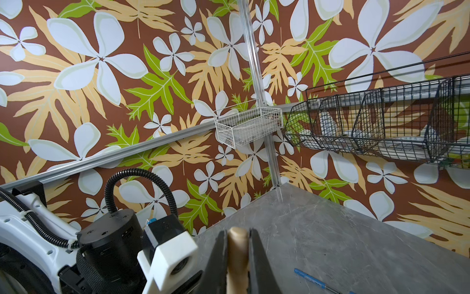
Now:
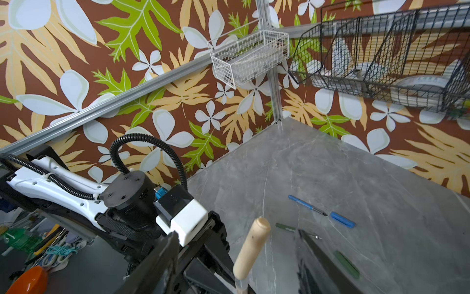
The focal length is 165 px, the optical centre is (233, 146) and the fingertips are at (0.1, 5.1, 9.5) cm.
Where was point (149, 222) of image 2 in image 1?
[123, 273]
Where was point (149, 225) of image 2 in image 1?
[121, 278]
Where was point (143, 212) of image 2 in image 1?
[121, 256]
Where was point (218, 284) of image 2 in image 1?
out of view
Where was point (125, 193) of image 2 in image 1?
[107, 229]
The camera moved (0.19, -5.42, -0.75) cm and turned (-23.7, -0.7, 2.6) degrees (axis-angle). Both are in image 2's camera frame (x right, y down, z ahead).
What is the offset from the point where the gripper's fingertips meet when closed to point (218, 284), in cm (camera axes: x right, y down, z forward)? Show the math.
Same point in image 1: out of view, so can't triangulate
Depth ≈ 18.2 cm
Right of the camera ≈ -1.7 cm
Down from the camera ≈ 14.2 cm
Offset = (right, down, depth) - fingertips = (-1.7, 14.2, 18.2) - (0.1, 5.1, 9.5) = (-1.8, 9.1, 8.7) cm
Between the fingers? no
